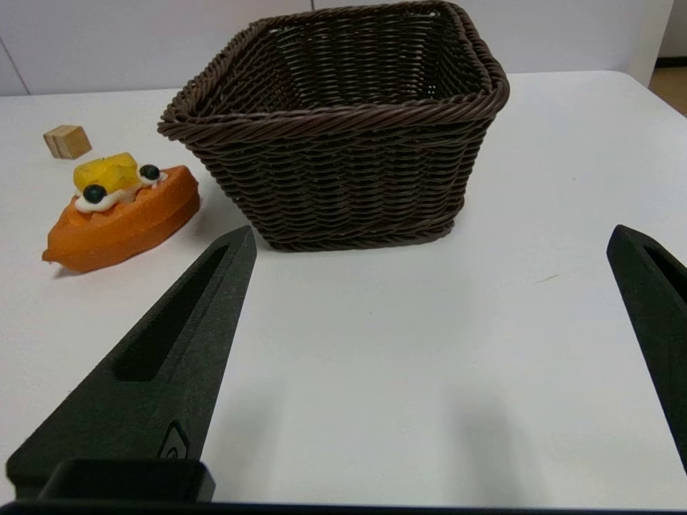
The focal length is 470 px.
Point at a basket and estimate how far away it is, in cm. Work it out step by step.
Location: (333, 115)
Opposite edges: (182, 141), (494, 116)
Apparent size = √((494 - 182)² + (141 - 116)²) = 313 px
Actual size ≈ 16.6 cm
Distance from the camera = focal length × actual size / apparent size = 470 × 16.6 / 313 = 24.9 cm
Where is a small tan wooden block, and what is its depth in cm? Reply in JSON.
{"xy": [66, 138], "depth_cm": 45.3}
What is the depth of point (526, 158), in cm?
42.1
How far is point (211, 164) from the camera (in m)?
0.263
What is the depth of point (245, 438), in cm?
21.3
